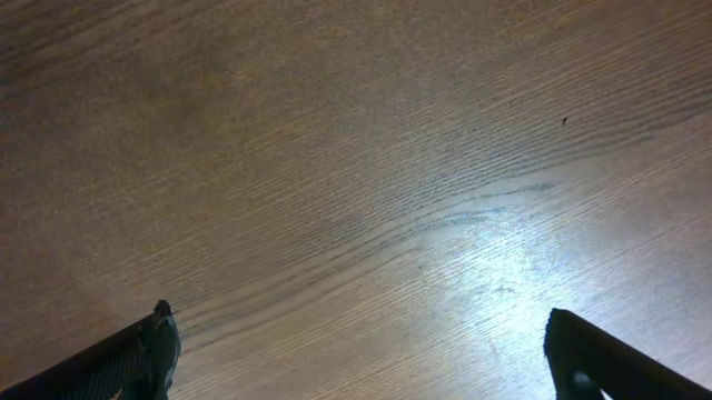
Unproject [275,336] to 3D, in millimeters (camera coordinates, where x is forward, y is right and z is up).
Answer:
(227, -49, -87)

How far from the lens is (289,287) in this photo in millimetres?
221

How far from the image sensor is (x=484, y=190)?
0.228 m

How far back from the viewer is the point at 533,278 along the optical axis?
25.1cm

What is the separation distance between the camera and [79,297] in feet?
0.658

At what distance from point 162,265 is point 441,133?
17.7 centimetres

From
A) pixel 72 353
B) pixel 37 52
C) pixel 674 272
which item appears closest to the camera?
pixel 37 52

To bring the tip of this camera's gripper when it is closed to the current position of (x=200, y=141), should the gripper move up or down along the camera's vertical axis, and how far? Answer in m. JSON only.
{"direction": "up", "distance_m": 0.065}

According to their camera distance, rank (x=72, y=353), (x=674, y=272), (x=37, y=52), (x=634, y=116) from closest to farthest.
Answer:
(x=37, y=52), (x=72, y=353), (x=634, y=116), (x=674, y=272)

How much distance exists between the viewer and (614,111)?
230 mm

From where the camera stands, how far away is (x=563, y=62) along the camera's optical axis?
0.707 feet

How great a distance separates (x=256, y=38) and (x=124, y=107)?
0.075 m

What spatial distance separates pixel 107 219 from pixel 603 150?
303 millimetres

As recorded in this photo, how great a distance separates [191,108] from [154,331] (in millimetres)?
135

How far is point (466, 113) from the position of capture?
21.3 centimetres

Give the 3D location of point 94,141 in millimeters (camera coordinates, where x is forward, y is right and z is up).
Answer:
(183, -132, 29)

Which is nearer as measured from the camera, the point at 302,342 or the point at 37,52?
the point at 37,52

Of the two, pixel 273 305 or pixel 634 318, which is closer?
pixel 273 305

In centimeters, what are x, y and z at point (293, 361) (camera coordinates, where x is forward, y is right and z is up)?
(23.4, -3.9, -10.6)

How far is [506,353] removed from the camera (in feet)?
0.868

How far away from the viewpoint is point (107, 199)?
0.625ft

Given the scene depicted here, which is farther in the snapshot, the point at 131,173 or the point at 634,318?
the point at 634,318

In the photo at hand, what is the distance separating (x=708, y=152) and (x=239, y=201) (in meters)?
0.318

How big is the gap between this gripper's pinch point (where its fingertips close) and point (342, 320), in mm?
145

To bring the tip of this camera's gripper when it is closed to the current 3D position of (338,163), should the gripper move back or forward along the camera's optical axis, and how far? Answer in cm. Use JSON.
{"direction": "forward", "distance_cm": 11.3}

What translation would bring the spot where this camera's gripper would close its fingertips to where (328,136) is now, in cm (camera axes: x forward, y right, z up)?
(10.8, -1.3, 7.0)

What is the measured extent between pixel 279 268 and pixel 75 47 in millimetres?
152
